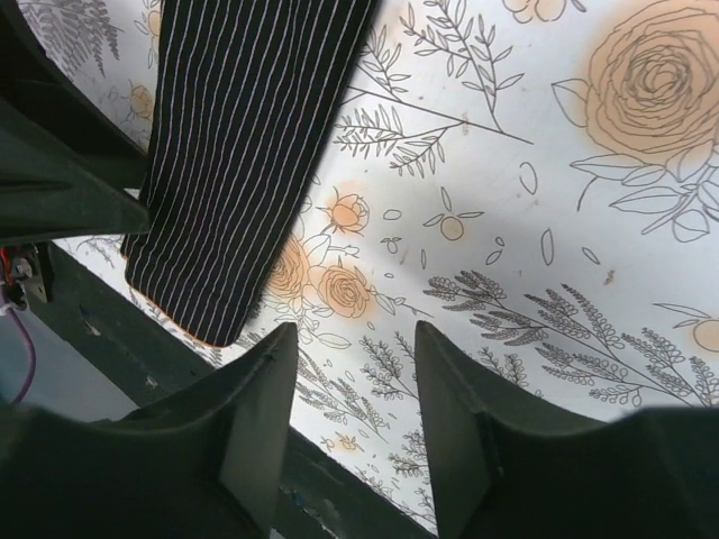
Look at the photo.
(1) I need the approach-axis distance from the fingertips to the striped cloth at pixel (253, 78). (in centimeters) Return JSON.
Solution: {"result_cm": 10}
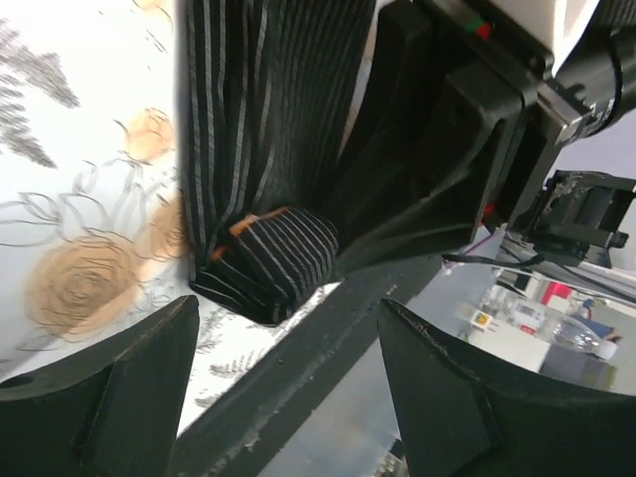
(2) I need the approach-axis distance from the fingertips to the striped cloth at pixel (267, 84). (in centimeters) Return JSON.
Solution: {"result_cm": 7}
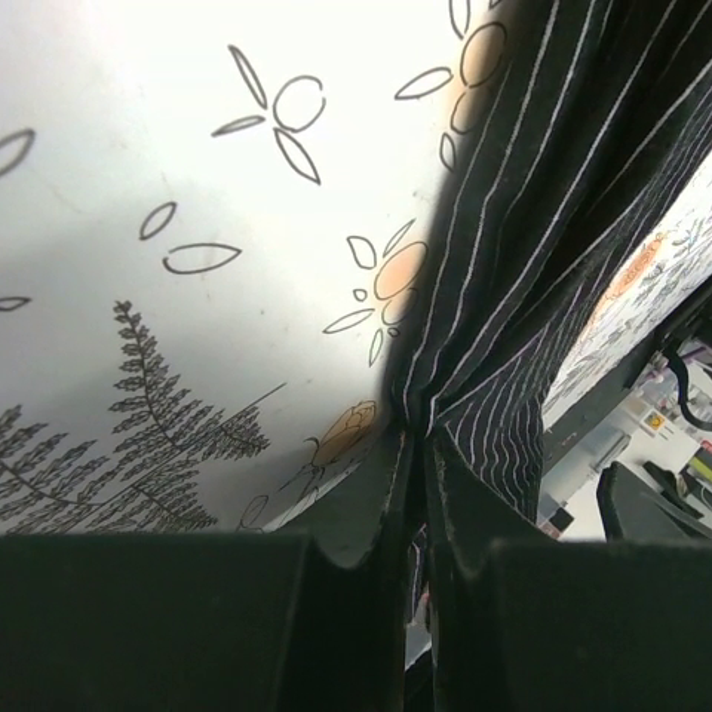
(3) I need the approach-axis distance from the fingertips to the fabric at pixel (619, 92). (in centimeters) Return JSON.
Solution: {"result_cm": 2}
